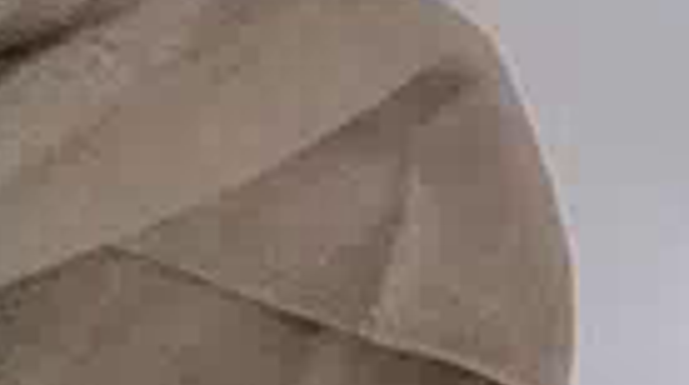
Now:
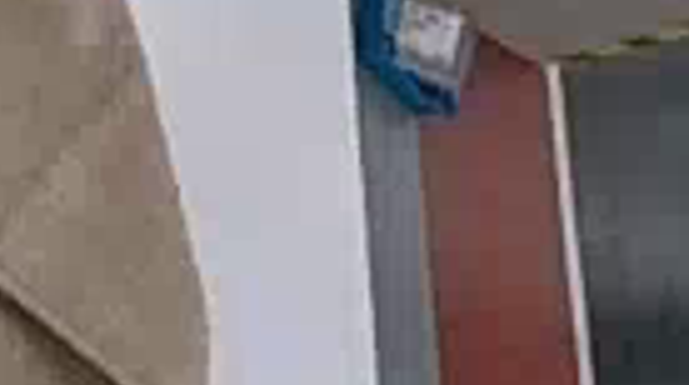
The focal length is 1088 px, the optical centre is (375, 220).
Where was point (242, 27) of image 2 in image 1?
out of view
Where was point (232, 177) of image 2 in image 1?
[618, 60]
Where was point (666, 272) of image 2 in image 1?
out of view
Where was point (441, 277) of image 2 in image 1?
out of view
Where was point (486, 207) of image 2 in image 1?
out of view
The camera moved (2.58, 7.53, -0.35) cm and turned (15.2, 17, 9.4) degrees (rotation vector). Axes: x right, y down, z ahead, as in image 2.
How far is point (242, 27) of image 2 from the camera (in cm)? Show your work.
Same point in image 1: out of view, so can't triangulate
Depth ≈ 53.1 cm
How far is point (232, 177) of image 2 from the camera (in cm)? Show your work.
Same point in image 1: (618, 60)
Lens distortion: small
With the camera's turn undone = (618, 60) rotated by (-15.2, -17, -9.4) degrees = (285, 341)
Disparity in y = 341 - 177 = 164 px
Pixels from centre = 341 - 220 = 121 px
Depth = (focal length · move down - pixels from centre · move ahead) / disparity = (1088 · 7.53 - 121 · (-0.35)) / 164 = (8192.64 - (-42.35)) / 164 = 8234.99 / 164 = 50.2 cm
